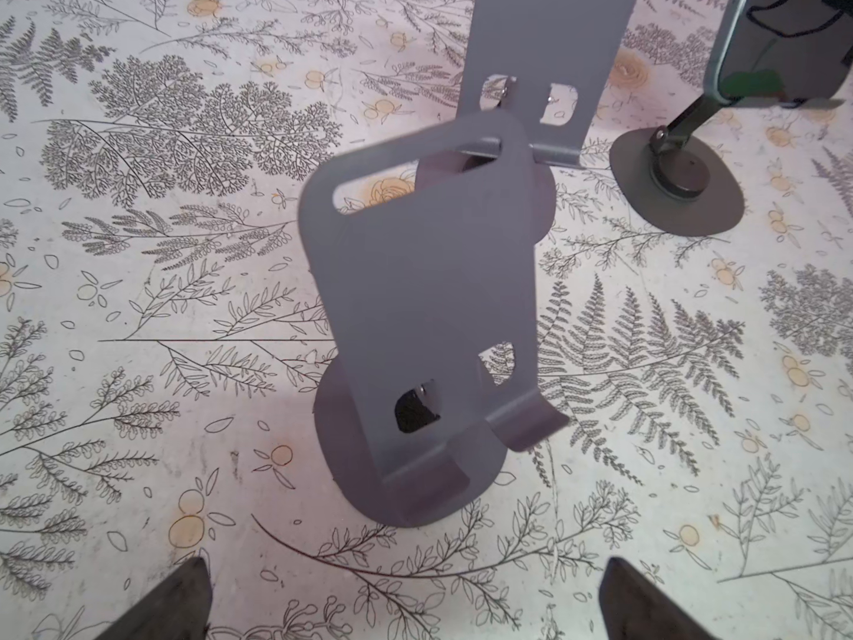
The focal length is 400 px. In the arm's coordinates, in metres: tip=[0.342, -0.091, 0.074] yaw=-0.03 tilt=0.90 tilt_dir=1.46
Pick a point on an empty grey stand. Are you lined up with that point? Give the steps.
Empty grey stand: pixel (422, 324)
Where the gripper would land if it went straight down: (387, 569)
Offset right in the picture ≈ 0.002 m
Offset up in the picture ≈ 0.054 m
Picture right, in the arm's axes = (cos(yaw), sin(yaw)) = (cos(-0.03), sin(-0.03)) = (1.000, -0.030)
Picture up, in the arm's axes = (-sin(yaw), cos(yaw)) = (0.030, 1.000)
Move = offset right · picture right + offset up · picture up = 0.002 · (1.000, -0.030) + 0.054 · (0.030, 1.000) = (0.004, 0.054) m
Goal = tip + move = (0.342, -0.091) + (0.004, 0.054) = (0.346, -0.037) m
Distance to move = √(0.004² + 0.054²) = 0.054 m
Lined up (within 0.02 m)? 0.054 ≥ 0.02, so no
